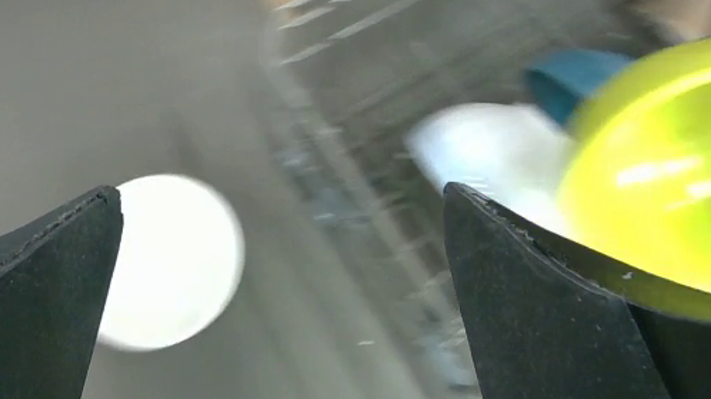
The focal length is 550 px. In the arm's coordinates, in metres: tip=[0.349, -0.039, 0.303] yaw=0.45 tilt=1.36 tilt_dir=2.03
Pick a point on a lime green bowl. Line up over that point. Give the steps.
Lime green bowl: at (639, 188)
Where the gripper would land: (300, 337)
Gap right in the image: about 0.132 m
Gap up in the image: about 0.023 m
Image right, in the arm's axes = (cos(yaw), sin(yaw)) = (cos(0.45), sin(0.45)) = (0.900, 0.435)
Image up, in the arm's axes = (-sin(yaw), cos(yaw)) = (-0.435, 0.900)
Move = gap right * image right + gap up * image up = 0.132 * (0.900, 0.435) + 0.023 * (-0.435, 0.900) = (0.109, 0.078) m
Target = tip + move = (0.349, -0.039) + (0.109, 0.078) = (0.458, 0.039) m
Distance to move = sqrt(0.109^2 + 0.078^2) = 0.134 m
Already lined up (within 0.02 m)? 0.134 >= 0.02, so no
